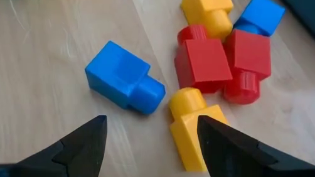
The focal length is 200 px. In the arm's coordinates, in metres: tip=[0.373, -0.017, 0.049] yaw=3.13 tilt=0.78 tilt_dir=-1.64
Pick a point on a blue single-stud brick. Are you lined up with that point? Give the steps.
Blue single-stud brick: pixel (123, 76)
Spot straight below the gripper: (143, 140)
Error right in the image ≈ -0.015 m
Error up in the image ≈ 0.040 m
Image right, in the arm's axes = (cos(yaw), sin(yaw)) = (cos(3.13), sin(3.13)) = (-1.000, 0.012)
Image up, in the arm's axes = (-sin(yaw), cos(yaw)) = (-0.012, -1.000)
Move = error right * image right + error up * image up = -0.015 * (-1.000, 0.012) + 0.040 * (-0.012, -1.000) = (0.015, -0.040) m
Goal = tip + move = (0.373, -0.017) + (0.015, -0.040) = (0.388, -0.057) m
Distance to move = sqrt(0.015^2 + (-0.040)^2) = 0.043 m
Lined up (within 0.02 m)? 0.043 >= 0.02, so no
